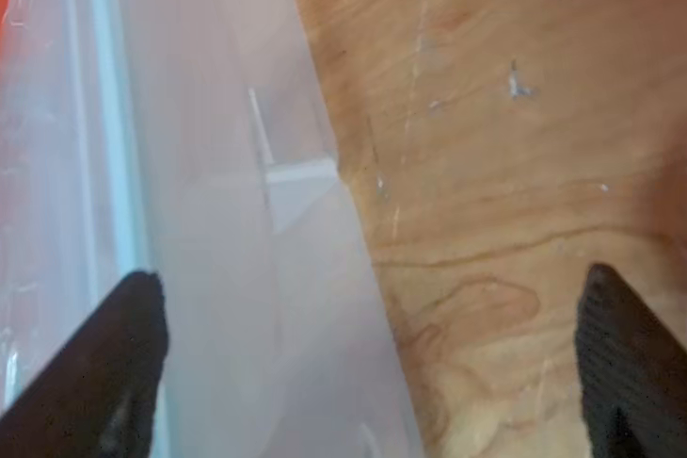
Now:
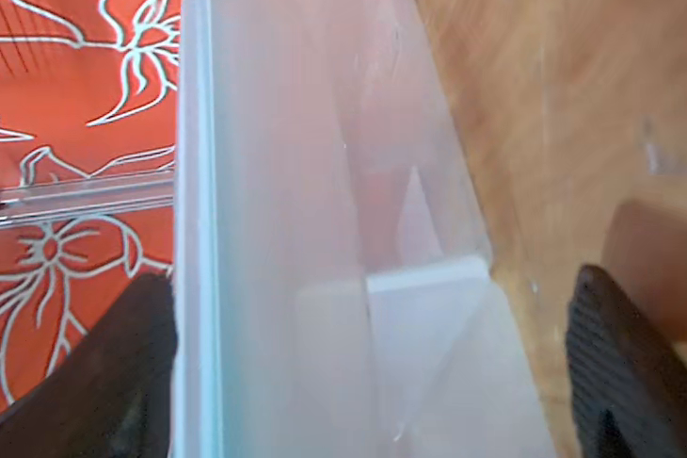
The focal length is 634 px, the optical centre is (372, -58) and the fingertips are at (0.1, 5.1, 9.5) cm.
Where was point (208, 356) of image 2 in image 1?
[123, 254]
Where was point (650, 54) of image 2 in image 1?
[527, 17]
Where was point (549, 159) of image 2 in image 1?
[415, 86]
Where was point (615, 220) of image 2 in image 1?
[473, 129]
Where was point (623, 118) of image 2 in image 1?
[493, 58]
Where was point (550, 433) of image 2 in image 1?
[379, 289]
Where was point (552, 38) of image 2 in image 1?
out of view
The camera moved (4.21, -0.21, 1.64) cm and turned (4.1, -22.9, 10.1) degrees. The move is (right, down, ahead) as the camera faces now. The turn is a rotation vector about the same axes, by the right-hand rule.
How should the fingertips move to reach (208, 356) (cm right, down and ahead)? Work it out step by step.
In image 1: (123, 254)
Lens distortion: small
Corrected for the turn = (123, 254) rotated by (-4.1, 22.9, -10.1) degrees = (443, 310)
Shift in x = 443 - 208 = 235 px
Pixels from centre = 443 - 372 = 71 px
Depth = (focal length · move right - pixels from centre · move ahead) / shift = (634 · 4.21 - 71 · 1.64) / 235 = (2669.14 - 116.44) / 235 = 2552.7 / 235 = 10.9 cm
Right of the camera ≈ -2.8 cm
Down from the camera ≈ 6.7 cm
From the fingertips = (right, down, depth) - fingertips = (-2.8, 6.7, 10.9) - (0.1, 5.1, 9.5) = (-2.9, 1.6, 1.4) cm
Between the fingers? no
